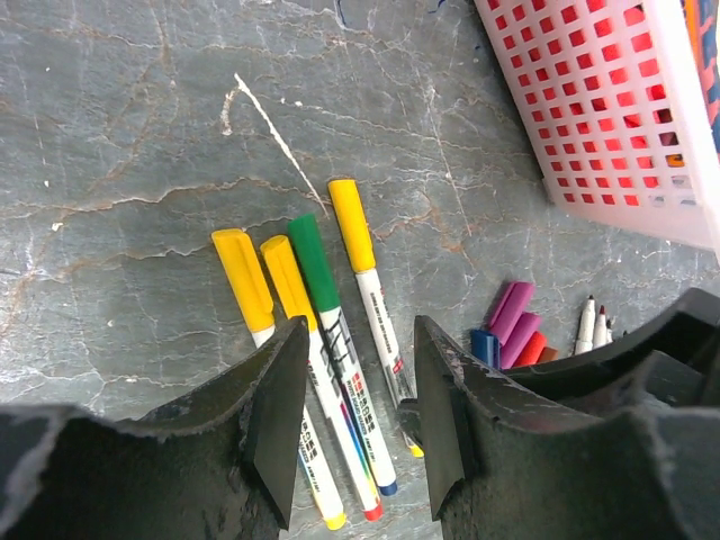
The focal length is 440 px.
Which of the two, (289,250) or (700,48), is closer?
(289,250)

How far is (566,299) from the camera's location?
29.4 cm

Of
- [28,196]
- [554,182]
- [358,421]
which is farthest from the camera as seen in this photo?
[554,182]

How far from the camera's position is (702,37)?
0.672 feet

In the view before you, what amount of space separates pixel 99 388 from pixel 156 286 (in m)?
0.04

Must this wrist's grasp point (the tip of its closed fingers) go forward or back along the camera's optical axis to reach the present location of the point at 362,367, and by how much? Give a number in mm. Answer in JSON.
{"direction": "forward", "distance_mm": 61}

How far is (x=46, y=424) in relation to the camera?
3.4cm

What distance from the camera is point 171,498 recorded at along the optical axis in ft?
0.17

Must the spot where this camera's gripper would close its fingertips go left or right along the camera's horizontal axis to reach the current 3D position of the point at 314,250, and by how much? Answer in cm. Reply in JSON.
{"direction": "left", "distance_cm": 1.9}

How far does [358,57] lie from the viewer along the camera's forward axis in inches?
8.02

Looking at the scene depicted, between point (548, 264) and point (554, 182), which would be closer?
point (554, 182)

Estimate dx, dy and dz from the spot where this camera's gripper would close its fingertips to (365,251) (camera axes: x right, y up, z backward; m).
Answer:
(0.002, 0.027, -0.049)

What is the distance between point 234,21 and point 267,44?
1.5 cm

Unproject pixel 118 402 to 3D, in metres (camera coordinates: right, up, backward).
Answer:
(-0.089, -0.048, -0.156)

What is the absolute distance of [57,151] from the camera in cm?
14.4

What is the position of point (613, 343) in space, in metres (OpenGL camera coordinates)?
(0.089, -0.027, -0.156)

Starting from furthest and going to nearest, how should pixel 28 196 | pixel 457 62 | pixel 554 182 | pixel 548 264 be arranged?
pixel 548 264 > pixel 554 182 > pixel 457 62 > pixel 28 196

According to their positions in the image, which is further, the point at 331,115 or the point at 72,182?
the point at 331,115

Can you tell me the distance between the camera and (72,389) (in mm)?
149

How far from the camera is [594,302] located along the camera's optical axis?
0.988ft

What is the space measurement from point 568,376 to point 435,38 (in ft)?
0.58

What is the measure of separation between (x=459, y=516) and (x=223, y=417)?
0.05 meters

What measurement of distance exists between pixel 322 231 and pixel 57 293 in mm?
101

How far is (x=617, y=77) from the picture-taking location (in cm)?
18.5

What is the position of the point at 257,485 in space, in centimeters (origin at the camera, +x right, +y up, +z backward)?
(-1.9, -3.8, -7.7)

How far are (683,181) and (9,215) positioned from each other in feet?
0.84

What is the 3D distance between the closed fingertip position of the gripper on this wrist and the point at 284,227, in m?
0.06
